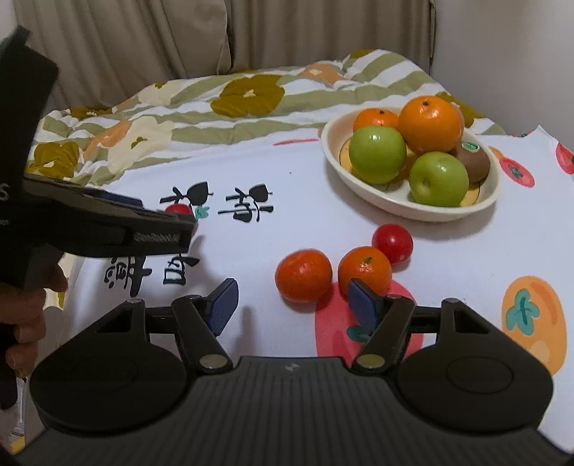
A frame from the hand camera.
Nudging the large glossy orange located at 431,125 so it sits nearer the image's vertical centre line means moving it which way, right or left?
a) left
b) right
-> a)
In a horizontally flipped copy of this photo, which side of the tangerine located at 304,275 would the large glossy orange located at 431,125 be on: left or right?
a) left
b) right
-> a)
